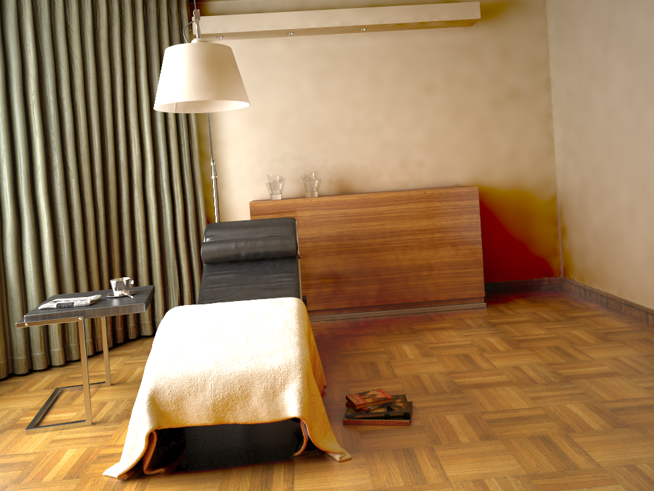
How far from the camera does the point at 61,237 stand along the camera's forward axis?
3.61 meters

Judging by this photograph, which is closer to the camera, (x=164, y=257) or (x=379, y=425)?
(x=379, y=425)

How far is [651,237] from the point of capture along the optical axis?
11.6 feet

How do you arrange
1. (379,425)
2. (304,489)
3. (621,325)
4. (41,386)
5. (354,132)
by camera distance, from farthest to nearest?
(354,132) → (621,325) → (41,386) → (379,425) → (304,489)

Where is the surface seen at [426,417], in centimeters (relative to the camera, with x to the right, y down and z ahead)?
(42, 72, 254)

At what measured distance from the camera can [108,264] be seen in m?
3.89

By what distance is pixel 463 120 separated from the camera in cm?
463

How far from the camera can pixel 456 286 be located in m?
4.32

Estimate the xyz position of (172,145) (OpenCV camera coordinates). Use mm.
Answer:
(-1119, -719, 4180)

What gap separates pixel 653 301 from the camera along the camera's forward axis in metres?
3.60

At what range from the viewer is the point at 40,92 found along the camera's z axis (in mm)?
3515

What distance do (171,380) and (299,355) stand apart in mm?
470

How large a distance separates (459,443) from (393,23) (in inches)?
124

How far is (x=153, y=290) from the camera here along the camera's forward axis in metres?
3.12

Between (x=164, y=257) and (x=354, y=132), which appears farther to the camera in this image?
(x=354, y=132)

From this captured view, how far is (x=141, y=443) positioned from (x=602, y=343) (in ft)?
8.24

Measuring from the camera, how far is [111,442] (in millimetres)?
2517

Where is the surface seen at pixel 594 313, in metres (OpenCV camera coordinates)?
(1.80, 0.46, 3.98)

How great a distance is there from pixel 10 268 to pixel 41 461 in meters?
1.44

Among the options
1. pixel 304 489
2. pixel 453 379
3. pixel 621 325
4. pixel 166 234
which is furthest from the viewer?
pixel 166 234

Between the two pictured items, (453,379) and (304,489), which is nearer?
(304,489)

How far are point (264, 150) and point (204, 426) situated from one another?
249 cm

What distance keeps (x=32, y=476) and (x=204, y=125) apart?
2890 mm
